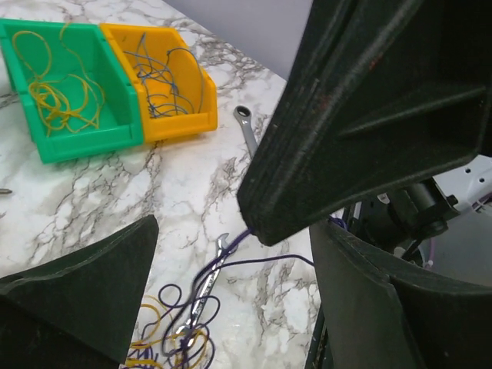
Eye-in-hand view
How far do I need to slide sideways to line up with the yellow bin at (x=195, y=117)? Reply in plain English.

In the left-right direction, the yellow bin at (x=195, y=117) is displaced from the claw by 2.8 in left.

Is the wrench at (x=241, y=111) less than 40 in from where the fingers end? Answer yes or no.

Yes.

Would the gripper still be short of the yellow bin at (x=195, y=117) after advancing 5 in in the direction it points? Answer yes or no.

Yes.

